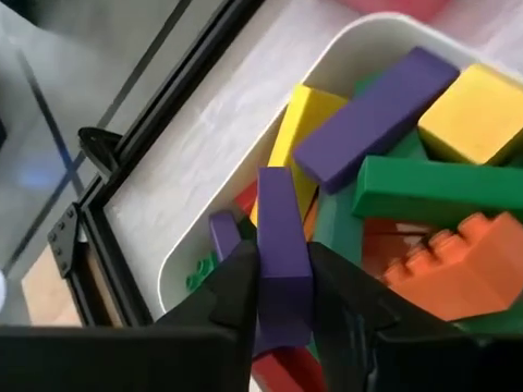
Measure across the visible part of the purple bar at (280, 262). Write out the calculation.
True size ≈ 1.2 cm
Edges: (261, 262), (310, 263)
Apparent size = √((310 − 261)² + (263 − 262)²) = 49 px
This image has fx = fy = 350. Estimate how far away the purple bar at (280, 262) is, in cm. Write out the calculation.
Distance from the camera = focal length × true size / apparent size = 350 × 1.2 / 49 = 8.6 cm
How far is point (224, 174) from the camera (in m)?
0.30
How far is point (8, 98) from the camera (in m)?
2.54
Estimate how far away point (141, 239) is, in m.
0.35
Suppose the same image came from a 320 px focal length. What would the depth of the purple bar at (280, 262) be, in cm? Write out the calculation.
Distance from the camera = focal length × true size / apparent size = 320 × 1.2 / 49 = 7.8 cm
